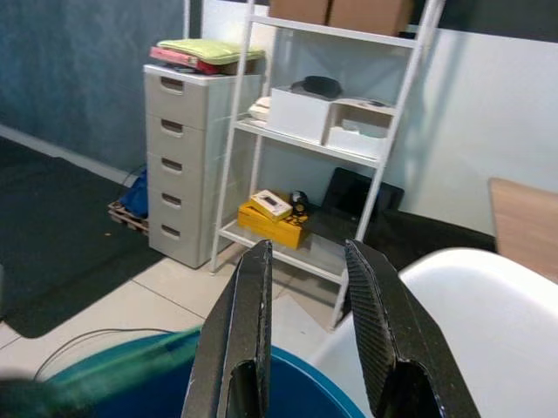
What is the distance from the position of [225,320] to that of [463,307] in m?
0.323

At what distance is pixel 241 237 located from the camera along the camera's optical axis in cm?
129.6

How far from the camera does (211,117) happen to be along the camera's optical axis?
1152mm

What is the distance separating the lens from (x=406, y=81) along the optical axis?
92.6 cm

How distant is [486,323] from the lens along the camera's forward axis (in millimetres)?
315

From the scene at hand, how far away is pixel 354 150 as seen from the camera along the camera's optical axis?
3.461ft

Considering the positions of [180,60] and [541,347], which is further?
[180,60]

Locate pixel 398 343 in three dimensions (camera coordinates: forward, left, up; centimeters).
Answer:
(6.9, -2.4, -2.7)

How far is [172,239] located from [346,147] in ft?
2.485

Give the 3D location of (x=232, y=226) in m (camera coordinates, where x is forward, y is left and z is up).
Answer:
(1.343, 0.171, -0.079)

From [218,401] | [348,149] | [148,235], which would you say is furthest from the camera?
[148,235]

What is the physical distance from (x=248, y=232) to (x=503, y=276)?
1057 mm

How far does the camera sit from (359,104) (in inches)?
41.05

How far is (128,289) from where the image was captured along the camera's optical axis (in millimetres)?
1239

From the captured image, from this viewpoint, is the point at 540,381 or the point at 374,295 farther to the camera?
the point at 540,381

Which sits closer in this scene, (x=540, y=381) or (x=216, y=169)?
(x=540, y=381)

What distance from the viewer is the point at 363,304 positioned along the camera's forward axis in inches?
3.38

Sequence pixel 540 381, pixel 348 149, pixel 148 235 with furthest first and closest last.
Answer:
pixel 148 235
pixel 348 149
pixel 540 381

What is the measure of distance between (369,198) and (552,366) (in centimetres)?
77.7

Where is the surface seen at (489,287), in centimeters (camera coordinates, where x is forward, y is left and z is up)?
(32.0, -19.4, -7.5)

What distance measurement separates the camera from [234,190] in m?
1.397

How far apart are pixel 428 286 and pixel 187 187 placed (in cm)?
102.4

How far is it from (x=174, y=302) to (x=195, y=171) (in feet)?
1.498
